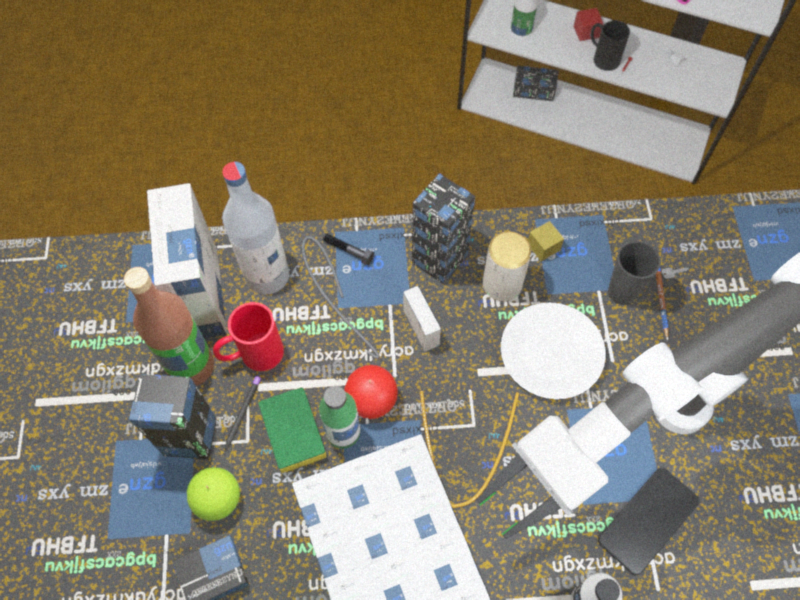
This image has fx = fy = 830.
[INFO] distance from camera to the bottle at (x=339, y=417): 1.16 m
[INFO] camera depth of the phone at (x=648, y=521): 1.21 m
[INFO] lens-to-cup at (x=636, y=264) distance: 1.34 m
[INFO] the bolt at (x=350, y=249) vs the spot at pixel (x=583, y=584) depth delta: 0.30 m
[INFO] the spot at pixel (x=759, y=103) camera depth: 2.59 m
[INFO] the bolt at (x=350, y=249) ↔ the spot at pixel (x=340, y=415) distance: 0.35 m
